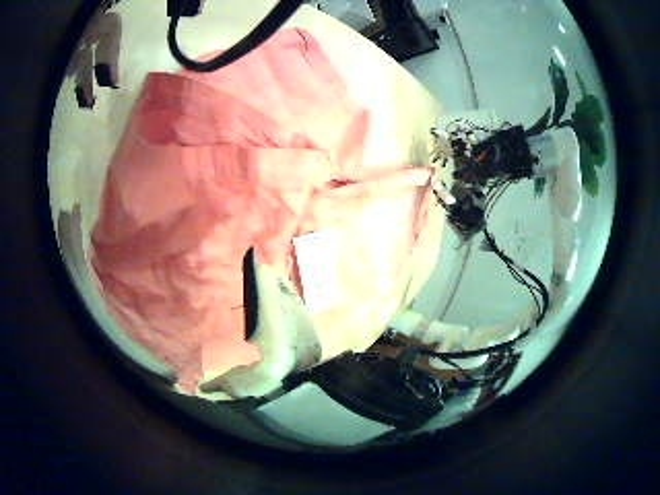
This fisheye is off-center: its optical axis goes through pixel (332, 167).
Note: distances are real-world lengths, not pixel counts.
straight-line distance the spot at (x=450, y=199) to the spot at (x=438, y=281) = 1.334m
the spot at (x=438, y=281) z-depth = 0.951m
nearer item, the spot at (x=415, y=62) vs the spot at (x=368, y=52) = the spot at (x=368, y=52)
